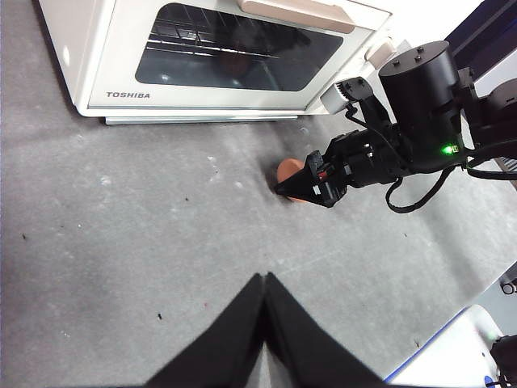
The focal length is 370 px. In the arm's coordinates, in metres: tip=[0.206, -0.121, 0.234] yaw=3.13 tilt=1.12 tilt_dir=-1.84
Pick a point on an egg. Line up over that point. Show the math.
Egg: pixel (288, 170)
Spot straight below the gripper: below the picture
Error right in the picture ≈ 0.125 m
Error up in the picture ≈ 0.258 m
Picture right, in the arm's axes = (cos(yaw), sin(yaw)) = (cos(3.13), sin(3.13)) = (-1.000, 0.012)
Picture up, in the arm's axes = (-sin(yaw), cos(yaw)) = (-0.012, -1.000)
Move = error right * picture right + error up * picture up = 0.125 * (-1.000, 0.012) + 0.258 * (-0.012, -1.000) = (-0.128, -0.257) m
Target = tip + move = (0.206, -0.121) + (-0.128, -0.257) = (0.078, -0.378) m
Length of the move = sqrt((-0.128)^2 + (-0.257)^2) = 0.287 m
Lined up before moving (within 0.02 m)? 0.287 >= 0.02, so no
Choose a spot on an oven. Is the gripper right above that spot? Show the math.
Oven: pixel (106, 48)
Spot straight below the gripper: below the picture
Error right in the picture ≈ -0.095 m
Error up in the picture ≈ 0.216 m
Picture right, in the arm's axes = (cos(yaw), sin(yaw)) = (cos(3.13), sin(3.13)) = (-1.000, 0.012)
Picture up, in the arm's axes = (-sin(yaw), cos(yaw)) = (-0.012, -1.000)
Move = error right * picture right + error up * picture up = -0.095 * (-1.000, 0.012) + 0.216 * (-0.012, -1.000) = (0.092, -0.217) m
Target = tip + move = (0.206, -0.121) + (0.092, -0.217) = (0.298, -0.338) m
Length of the move = sqrt(0.092^2 + (-0.217)^2) = 0.236 m
Lined up (within 0.02 m)? 0.236 >= 0.02, so no
